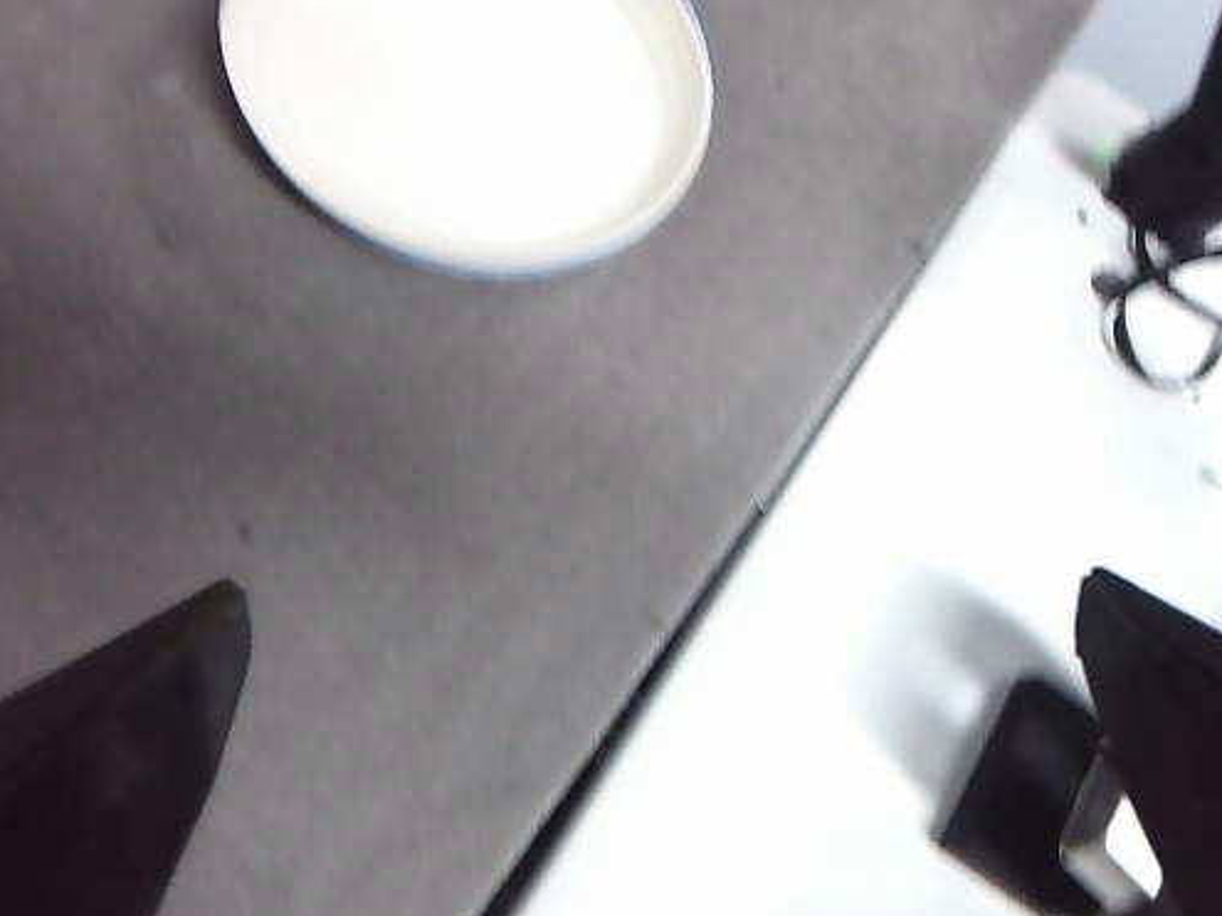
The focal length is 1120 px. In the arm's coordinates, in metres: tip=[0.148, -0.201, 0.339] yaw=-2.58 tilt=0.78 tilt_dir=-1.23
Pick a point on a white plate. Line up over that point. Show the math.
White plate: pixel (467, 55)
Spot straight below the gripper: (485, 747)
Error right in the image ≈ -0.027 m
Error up in the image ≈ 0.288 m
Image right, in the arm's axes = (cos(yaw), sin(yaw)) = (cos(-2.58), sin(-2.58)) = (-0.846, -0.533)
Image up, in the arm's axes = (-sin(yaw), cos(yaw)) = (0.533, -0.846)
Move = error right * image right + error up * image up = -0.027 * (-0.846, -0.533) + 0.288 * (0.533, -0.846) = (0.176, -0.229) m
New position = tip + move = (0.148, -0.201) + (0.176, -0.229) = (0.324, -0.430) m
Distance to move = sqrt(0.176^2 + (-0.229)^2) = 0.289 m
Already lined up (within 0.02 m)? 0.289 >= 0.02, so no
